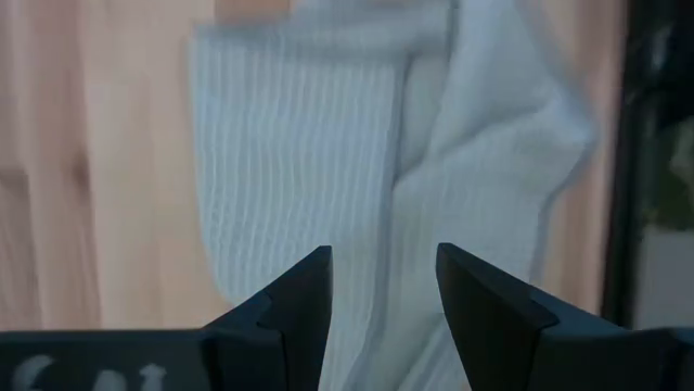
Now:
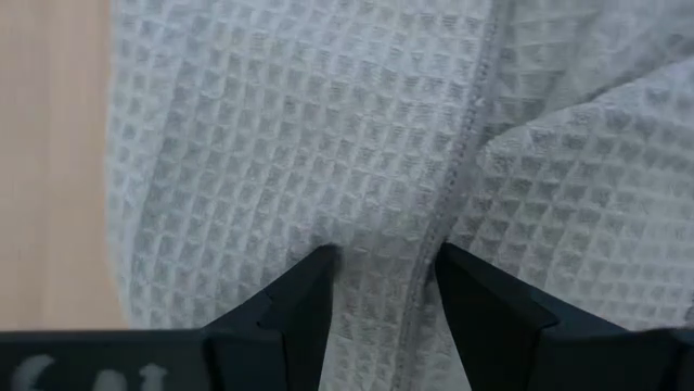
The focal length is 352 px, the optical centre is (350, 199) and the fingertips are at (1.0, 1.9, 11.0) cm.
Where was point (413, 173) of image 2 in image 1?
[366, 199]
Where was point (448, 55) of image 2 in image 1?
[373, 134]
